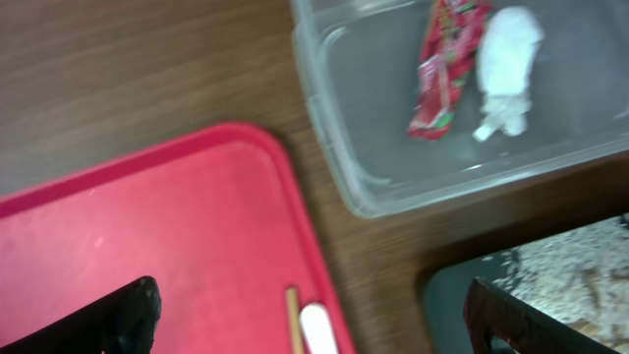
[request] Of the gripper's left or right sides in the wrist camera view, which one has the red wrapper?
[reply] right
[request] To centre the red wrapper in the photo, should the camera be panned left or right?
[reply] right
